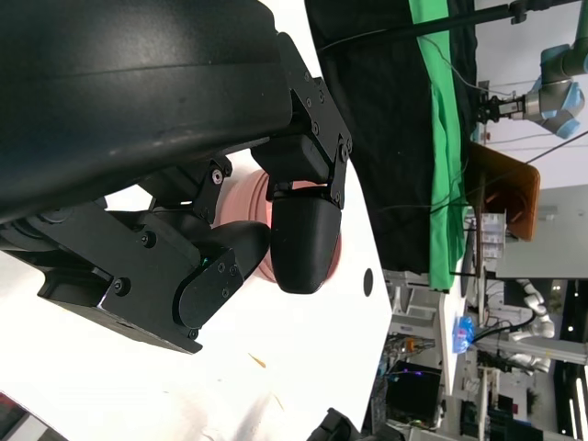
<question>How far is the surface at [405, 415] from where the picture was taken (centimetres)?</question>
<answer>~228.6 centimetres</answer>
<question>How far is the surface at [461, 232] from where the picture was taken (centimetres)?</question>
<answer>~115.0 centimetres</answer>
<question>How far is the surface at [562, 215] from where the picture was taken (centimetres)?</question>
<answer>~140.8 centimetres</answer>
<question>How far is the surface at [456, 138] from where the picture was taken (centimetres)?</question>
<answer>~104.2 centimetres</answer>
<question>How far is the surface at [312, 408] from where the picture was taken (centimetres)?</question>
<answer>~54.0 centimetres</answer>
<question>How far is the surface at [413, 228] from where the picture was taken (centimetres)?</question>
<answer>~104.0 centimetres</answer>
